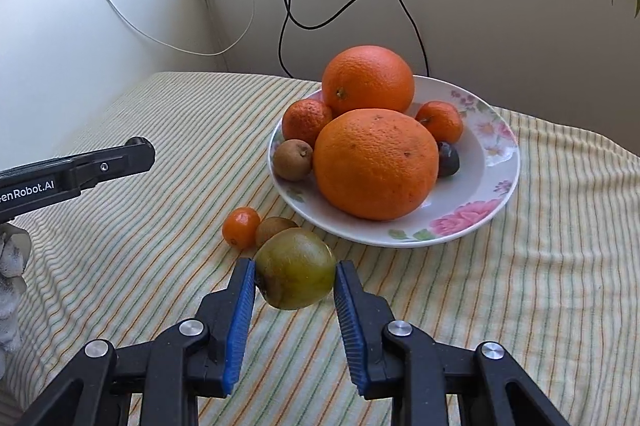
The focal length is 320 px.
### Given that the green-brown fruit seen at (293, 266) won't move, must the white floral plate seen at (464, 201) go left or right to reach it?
Left.

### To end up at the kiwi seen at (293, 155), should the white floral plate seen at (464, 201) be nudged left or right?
Left.

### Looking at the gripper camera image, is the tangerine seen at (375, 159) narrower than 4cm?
Nope.

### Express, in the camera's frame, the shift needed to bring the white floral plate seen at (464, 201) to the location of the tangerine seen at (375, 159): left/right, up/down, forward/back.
Left 6.3cm, up 2.2cm, back 1.9cm.

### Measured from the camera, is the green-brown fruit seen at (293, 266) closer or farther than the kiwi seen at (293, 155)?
Closer.

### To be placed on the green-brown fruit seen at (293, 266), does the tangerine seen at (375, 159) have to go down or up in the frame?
Down.

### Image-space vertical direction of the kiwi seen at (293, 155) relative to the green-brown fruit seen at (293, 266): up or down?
Up.

